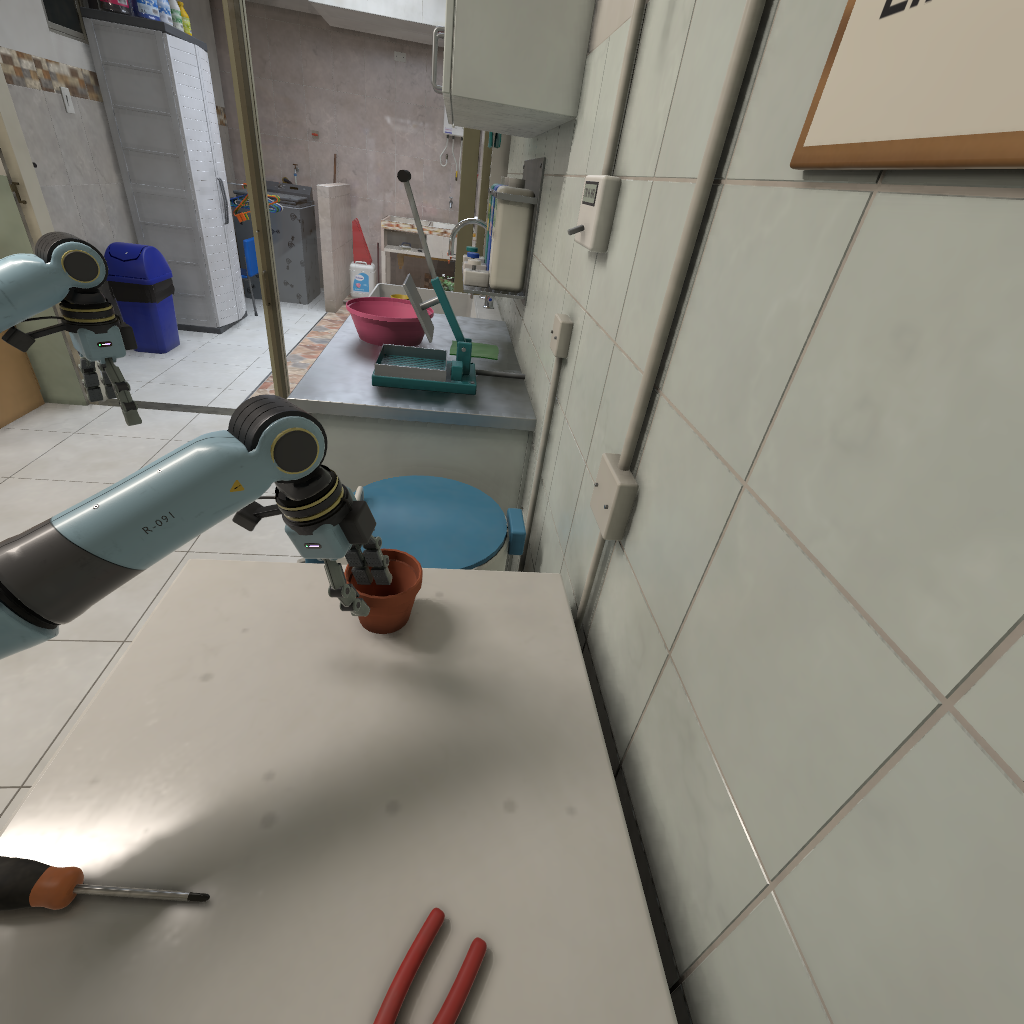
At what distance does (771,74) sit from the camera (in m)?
0.40

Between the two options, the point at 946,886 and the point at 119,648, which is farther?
the point at 119,648

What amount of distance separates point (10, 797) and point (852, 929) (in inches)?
68.06

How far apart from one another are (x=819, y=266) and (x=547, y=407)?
2.544 feet

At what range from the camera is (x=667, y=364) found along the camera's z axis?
0.55m

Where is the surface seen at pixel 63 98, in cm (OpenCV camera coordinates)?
(-268.4, -247.4, 301.6)

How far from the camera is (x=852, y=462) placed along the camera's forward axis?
29.6 centimetres

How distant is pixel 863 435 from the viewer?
0.950 ft

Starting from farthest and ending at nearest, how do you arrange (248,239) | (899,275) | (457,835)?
(248,239)
(457,835)
(899,275)

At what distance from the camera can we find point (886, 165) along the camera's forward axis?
10.68 inches

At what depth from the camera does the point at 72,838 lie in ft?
1.45

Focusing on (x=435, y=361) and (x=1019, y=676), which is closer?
(x=1019, y=676)

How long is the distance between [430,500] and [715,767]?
845mm

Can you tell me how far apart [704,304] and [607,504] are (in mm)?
254

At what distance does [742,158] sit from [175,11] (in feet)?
16.08

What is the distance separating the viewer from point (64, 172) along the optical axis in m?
3.07

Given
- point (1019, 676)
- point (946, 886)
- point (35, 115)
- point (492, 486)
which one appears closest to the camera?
point (1019, 676)

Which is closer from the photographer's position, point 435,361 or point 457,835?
point 457,835

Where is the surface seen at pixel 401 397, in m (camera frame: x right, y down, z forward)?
(-0.282, -0.293, 1.288)

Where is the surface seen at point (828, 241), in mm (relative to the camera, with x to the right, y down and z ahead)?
(204, -175, 325)

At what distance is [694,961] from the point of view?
43.2 centimetres

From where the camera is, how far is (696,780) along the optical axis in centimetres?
44.5

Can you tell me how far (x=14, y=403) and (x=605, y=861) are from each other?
3553 mm
